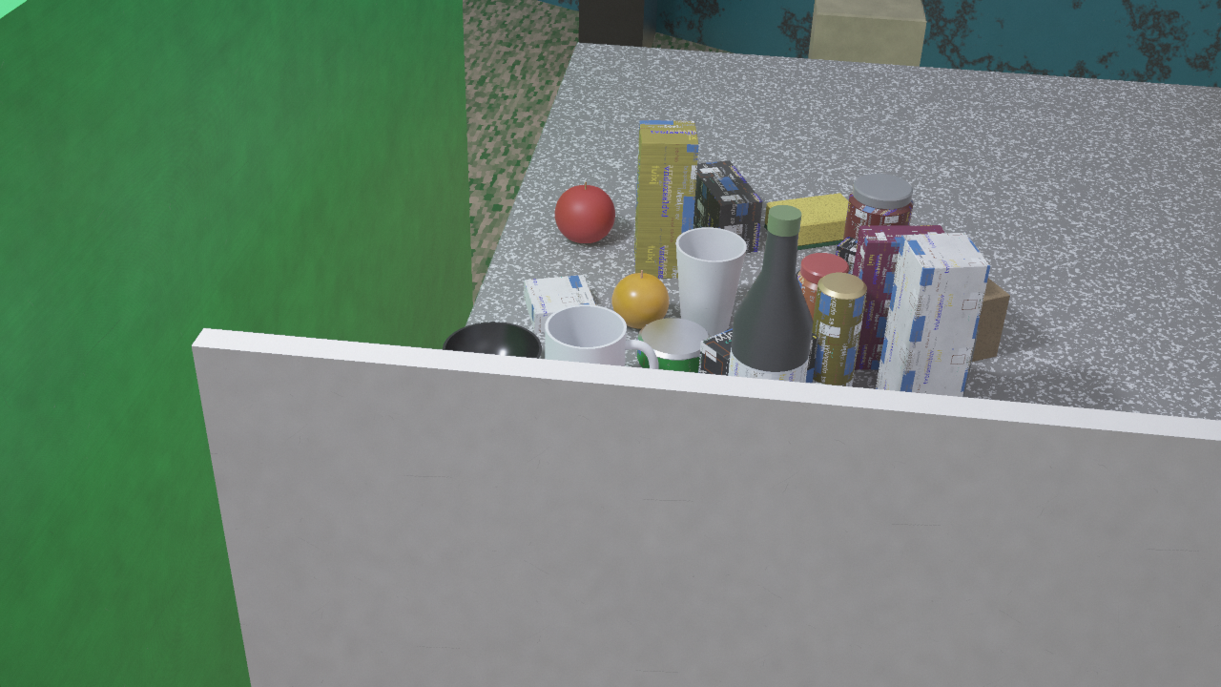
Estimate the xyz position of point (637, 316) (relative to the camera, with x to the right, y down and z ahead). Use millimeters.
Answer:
(32, -32, 1567)

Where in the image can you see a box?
[727,202]

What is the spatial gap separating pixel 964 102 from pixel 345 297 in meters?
1.080

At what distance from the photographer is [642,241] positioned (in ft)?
5.484

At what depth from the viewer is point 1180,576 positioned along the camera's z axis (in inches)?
32.02

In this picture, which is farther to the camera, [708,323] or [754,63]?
[754,63]

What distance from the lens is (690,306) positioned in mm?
1574

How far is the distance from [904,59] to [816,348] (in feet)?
4.741

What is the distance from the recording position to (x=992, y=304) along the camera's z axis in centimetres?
152.2

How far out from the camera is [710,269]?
1.529m

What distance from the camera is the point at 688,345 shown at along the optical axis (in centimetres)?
151.0

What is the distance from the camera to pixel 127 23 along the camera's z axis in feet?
3.658

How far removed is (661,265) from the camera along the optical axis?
5.548ft

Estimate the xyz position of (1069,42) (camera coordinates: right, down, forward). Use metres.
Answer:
(1.333, -0.874, 3.860)

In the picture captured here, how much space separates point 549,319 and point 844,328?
32.0 centimetres

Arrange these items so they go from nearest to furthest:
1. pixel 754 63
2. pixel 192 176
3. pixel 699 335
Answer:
pixel 192 176 < pixel 699 335 < pixel 754 63

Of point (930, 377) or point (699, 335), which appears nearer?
point (930, 377)

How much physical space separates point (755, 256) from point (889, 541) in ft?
3.155
